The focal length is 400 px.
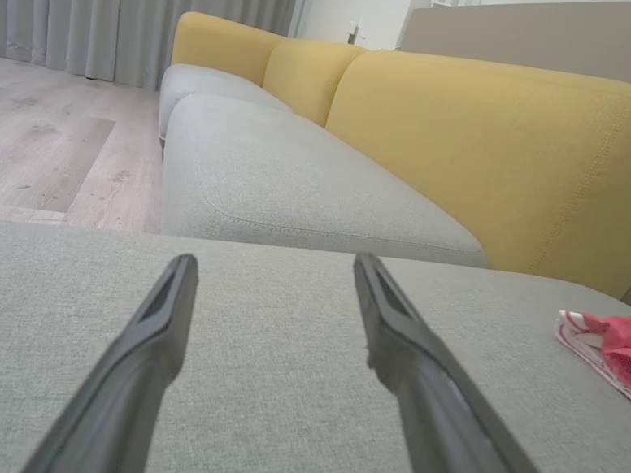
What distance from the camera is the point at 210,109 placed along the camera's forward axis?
1.136 metres

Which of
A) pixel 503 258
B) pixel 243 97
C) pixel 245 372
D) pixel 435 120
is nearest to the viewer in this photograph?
pixel 245 372

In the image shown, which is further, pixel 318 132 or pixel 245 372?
pixel 318 132

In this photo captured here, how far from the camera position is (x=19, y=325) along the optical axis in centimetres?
20.5

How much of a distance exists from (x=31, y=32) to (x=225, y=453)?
374.7 centimetres

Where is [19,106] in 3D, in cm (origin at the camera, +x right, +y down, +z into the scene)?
(-148.2, -66.0, 181.5)

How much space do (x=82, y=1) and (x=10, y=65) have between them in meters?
0.728

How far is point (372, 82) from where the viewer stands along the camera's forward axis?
1.366 meters

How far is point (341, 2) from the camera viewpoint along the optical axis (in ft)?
7.996

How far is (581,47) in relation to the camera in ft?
3.471

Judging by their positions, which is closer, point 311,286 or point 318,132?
point 311,286

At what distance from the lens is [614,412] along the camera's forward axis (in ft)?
1.018

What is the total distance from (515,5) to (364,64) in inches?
19.25

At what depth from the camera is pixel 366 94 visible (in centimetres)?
139.3

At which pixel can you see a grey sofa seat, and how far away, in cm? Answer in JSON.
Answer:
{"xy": [280, 175], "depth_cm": 69.1}

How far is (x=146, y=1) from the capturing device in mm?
2935

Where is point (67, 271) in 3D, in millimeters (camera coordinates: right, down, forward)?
(-176, 25, 264)

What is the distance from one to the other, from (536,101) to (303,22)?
272.1cm
